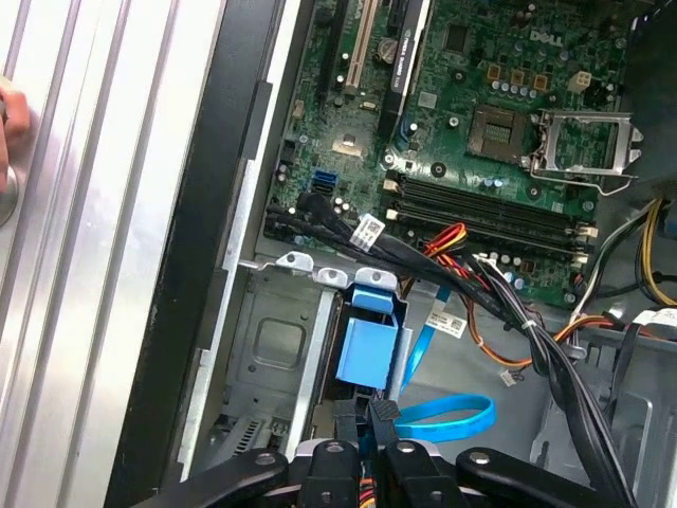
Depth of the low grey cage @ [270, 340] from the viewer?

around 32.5 centimetres

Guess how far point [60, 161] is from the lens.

around 33.4 centimetres

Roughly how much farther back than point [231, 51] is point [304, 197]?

around 11.6 centimetres

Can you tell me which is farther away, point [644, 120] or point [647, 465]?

point [644, 120]

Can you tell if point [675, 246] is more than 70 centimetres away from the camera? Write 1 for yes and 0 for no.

0

